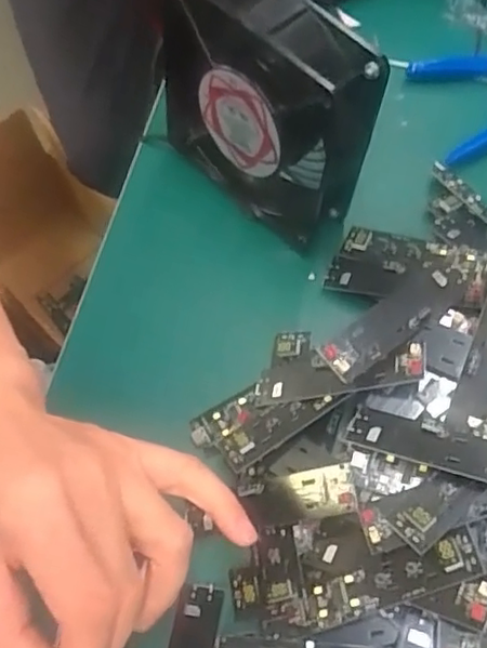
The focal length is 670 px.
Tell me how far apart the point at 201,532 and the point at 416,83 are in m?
0.333

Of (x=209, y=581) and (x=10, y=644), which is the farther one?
(x=209, y=581)

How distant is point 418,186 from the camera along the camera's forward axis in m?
0.429

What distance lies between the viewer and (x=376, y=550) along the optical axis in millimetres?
294

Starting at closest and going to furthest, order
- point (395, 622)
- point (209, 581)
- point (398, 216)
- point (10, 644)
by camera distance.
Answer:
point (10, 644), point (395, 622), point (209, 581), point (398, 216)

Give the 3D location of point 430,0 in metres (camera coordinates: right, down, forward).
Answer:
(0.133, -0.229, 0.484)

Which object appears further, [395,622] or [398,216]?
[398,216]

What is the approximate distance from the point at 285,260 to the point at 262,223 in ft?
0.091

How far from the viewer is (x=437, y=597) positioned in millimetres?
275

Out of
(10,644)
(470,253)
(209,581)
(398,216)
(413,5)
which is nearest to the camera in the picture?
(10,644)

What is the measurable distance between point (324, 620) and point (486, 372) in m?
0.138

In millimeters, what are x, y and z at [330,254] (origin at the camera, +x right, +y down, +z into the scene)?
(53, -41, 404)

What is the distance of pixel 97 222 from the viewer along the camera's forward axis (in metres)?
1.236

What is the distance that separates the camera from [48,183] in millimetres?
1208

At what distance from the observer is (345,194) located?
1.301 feet

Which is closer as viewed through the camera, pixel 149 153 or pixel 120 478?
pixel 120 478

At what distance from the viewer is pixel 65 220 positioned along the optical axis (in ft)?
4.050

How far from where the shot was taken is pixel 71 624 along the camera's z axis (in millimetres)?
240

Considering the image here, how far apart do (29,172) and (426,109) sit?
35.33 inches

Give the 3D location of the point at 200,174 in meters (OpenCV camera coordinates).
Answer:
(-0.027, -0.094, 0.436)

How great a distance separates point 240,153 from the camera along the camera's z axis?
0.387m

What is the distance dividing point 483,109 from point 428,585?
0.317 meters

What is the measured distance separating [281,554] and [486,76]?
1.136 ft
